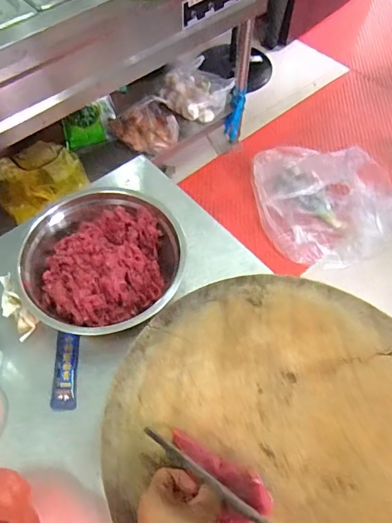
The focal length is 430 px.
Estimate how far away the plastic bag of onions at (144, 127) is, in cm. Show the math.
Edges: (123, 144), (171, 111)
True size ≈ 21.0 cm
Size in the image = √((171 - 123)² + (144 - 111)²) = 58 px
Depth = focal length · true size / size in the image = 430 · 21.0 / 58 = 155.7 cm
